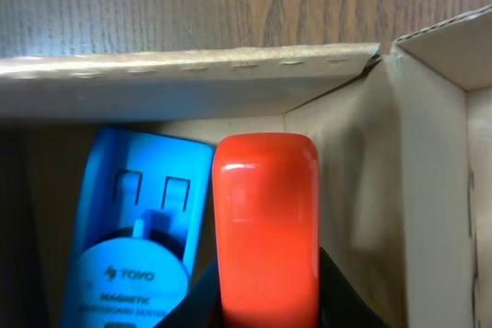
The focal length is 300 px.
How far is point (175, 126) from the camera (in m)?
0.152
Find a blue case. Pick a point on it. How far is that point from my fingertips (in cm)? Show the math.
Where the fingertips would meet: pixel (276, 271), depth ≈ 9.5 cm
Blue case: pixel (144, 187), depth ≈ 13.8 cm
Forward = object depth - fingertip depth = 13.8 - 9.5 = 4.3 cm
Right of the fingertips ≈ -6.2 cm
Down from the fingertips ≈ -2.3 cm
Total distance = sqrt(forward^2 + right^2 + down^2) = sqrt(4.3^2 + (-6.2)^2 + (-2.3)^2) = 7.9 cm
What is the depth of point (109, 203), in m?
0.136
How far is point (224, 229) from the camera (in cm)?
6.0
